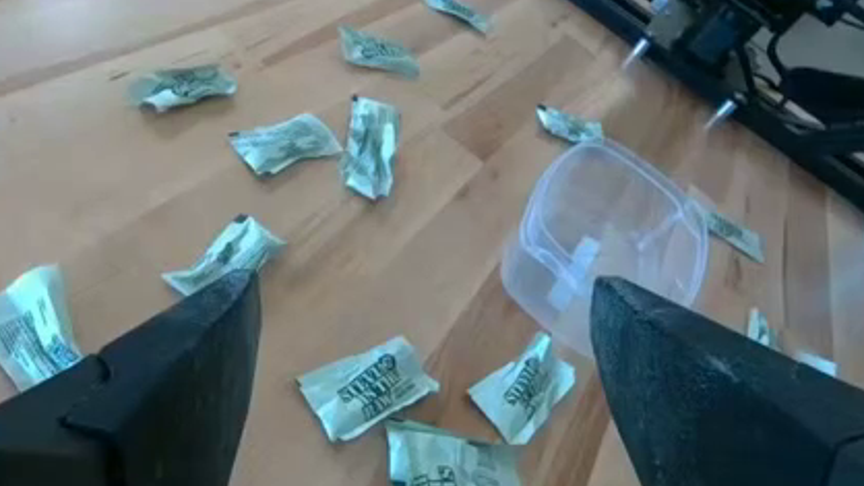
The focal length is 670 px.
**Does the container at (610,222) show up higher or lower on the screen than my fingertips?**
higher

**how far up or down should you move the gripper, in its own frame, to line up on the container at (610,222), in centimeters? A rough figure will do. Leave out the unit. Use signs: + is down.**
10

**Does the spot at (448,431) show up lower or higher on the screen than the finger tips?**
lower

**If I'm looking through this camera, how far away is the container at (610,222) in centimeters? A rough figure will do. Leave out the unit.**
42

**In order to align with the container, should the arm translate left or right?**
right

